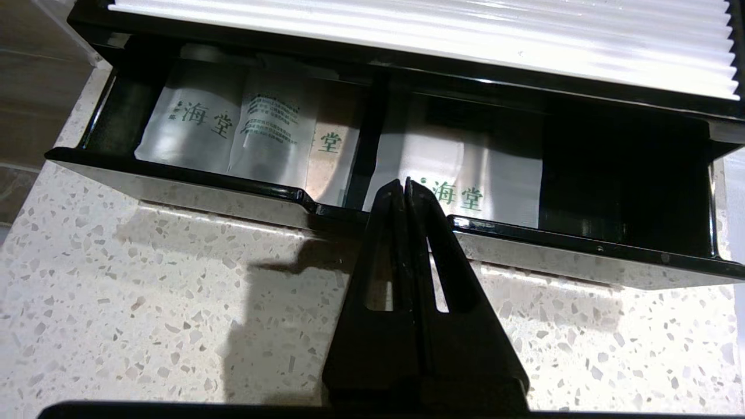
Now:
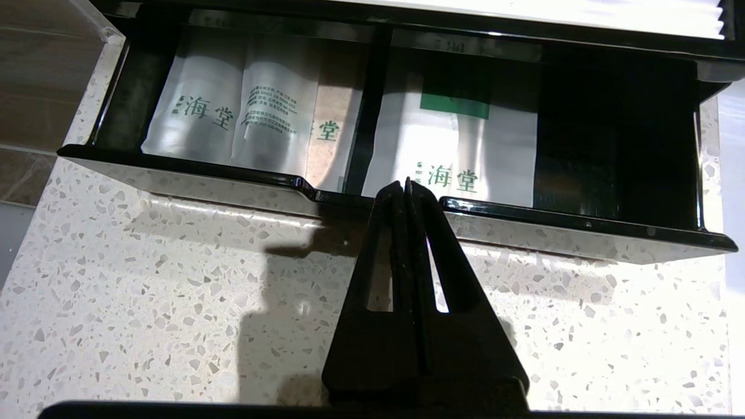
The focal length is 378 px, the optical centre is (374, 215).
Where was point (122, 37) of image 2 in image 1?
[109, 65]
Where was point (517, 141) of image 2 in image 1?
[522, 189]
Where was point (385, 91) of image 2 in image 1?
[384, 131]
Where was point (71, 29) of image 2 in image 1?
[59, 52]
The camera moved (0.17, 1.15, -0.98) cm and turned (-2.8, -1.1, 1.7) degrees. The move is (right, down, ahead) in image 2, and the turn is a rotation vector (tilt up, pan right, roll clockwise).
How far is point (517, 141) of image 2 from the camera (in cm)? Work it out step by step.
In image 1: (522, 189)
Lens distortion: small
Without the rotation = (522, 189) rotated by (2.8, 1.1, -1.7) degrees = (530, 166)
Shift in y = 166 − 141 = 25 px
Pixels from centre = 166 − 215 = -49 px
Depth = (focal length × move down − pixels from centre × move ahead) ÷ shift = (378 × 1.15 − (-49) × (-0.98)) ÷ 25 = (434.7 − 48.02) ÷ 25 = 386.68 ÷ 25 = 15.5 cm
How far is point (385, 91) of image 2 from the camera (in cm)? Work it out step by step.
In image 1: (384, 131)
Lens distortion: small
Without the rotation = (384, 131) rotated by (2.8, 1.1, -1.7) degrees = (389, 111)
Shift in y = 111 − 91 = 20 px
Pixels from centre = 111 − 215 = -104 px
Depth = (focal length × move down − pixels from centre × move ahead) ÷ shift = (378 × 1.15 − (-104) × (-0.98)) ÷ 20 = (434.7 − 101.92) ÷ 20 = 332.78 ÷ 20 = 16.6 cm
